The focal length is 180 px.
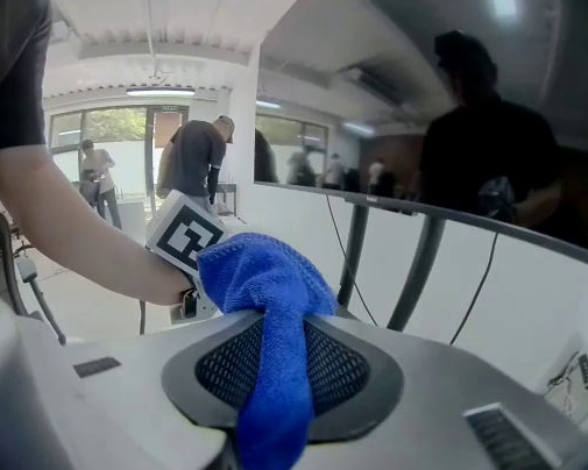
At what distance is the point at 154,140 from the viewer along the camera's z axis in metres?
2.677

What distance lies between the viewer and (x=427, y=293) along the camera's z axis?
634 millimetres

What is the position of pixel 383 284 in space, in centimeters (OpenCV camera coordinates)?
(44.7, 25.1, 81.9)

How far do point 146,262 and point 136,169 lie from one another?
409.2 centimetres

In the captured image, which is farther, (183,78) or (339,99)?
(183,78)

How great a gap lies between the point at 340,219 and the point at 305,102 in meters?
0.703

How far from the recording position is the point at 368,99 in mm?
264

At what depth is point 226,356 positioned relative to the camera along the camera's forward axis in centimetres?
7.0

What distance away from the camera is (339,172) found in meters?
0.362

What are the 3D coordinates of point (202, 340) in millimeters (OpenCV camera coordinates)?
(-41, 48, 67)

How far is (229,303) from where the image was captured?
10.8cm

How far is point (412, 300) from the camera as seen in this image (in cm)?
37.4

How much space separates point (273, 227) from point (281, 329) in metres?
1.689

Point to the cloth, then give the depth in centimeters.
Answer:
(269,336), 9.5 centimeters

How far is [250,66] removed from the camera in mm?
1820

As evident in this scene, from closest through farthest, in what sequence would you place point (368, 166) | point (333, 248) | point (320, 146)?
point (368, 166), point (320, 146), point (333, 248)

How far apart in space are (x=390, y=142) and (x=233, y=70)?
3289mm

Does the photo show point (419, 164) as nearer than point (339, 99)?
Yes
